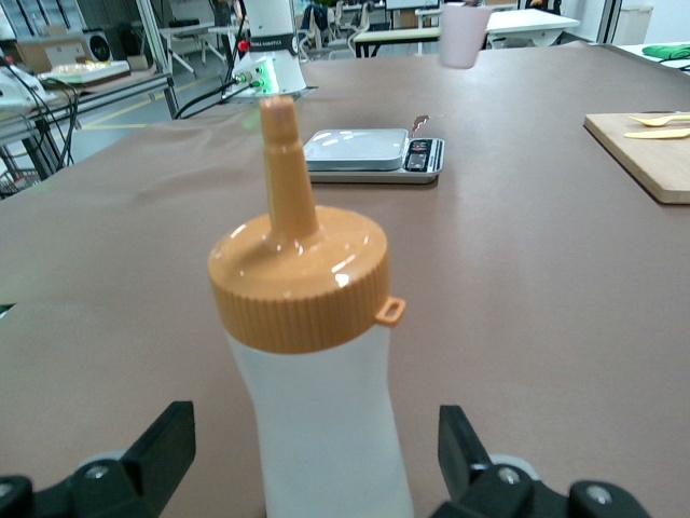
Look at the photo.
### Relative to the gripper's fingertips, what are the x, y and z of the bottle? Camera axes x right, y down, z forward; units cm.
[0.1, -4.8, -6.2]

